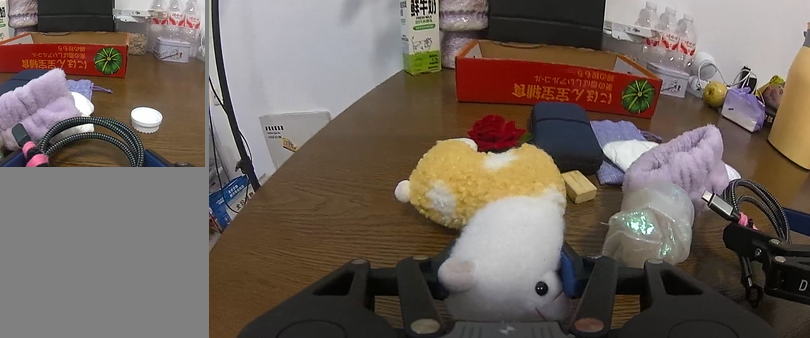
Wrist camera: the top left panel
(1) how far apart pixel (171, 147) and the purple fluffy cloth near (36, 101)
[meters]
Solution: around 0.162 meters
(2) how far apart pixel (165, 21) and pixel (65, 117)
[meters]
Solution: around 0.588 meters
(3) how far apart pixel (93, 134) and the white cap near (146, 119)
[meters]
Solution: around 0.113 meters
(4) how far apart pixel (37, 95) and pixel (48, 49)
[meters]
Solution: around 0.269 meters
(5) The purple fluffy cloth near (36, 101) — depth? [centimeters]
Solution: around 17.9 centimeters
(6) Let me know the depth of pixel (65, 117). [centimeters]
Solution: around 18.1 centimeters
